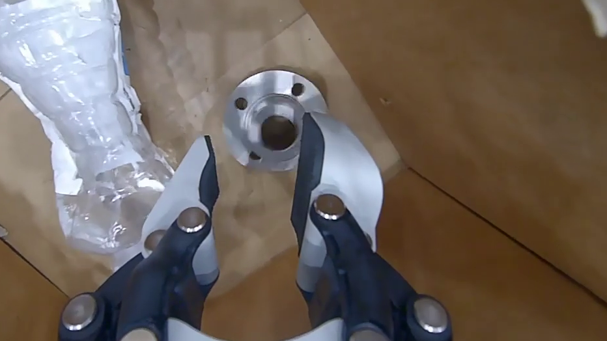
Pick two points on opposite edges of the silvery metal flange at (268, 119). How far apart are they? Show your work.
Actual size ≈ 5.7 cm
Opposite edges: (243, 165), (295, 73)
Apparent size = √((295 - 243)² + (165 - 73)²) = 106 px
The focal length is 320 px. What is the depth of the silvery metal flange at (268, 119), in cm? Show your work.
Depth = focal length × actual size / apparent size = 320 × 5.7 / 106 = 17.2 cm
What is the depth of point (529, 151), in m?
0.08
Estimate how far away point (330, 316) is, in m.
0.07
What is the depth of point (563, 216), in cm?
8.4
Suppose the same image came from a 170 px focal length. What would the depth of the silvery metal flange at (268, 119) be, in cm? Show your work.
Depth = focal length × actual size / apparent size = 170 × 5.7 / 106 = 9.1 cm
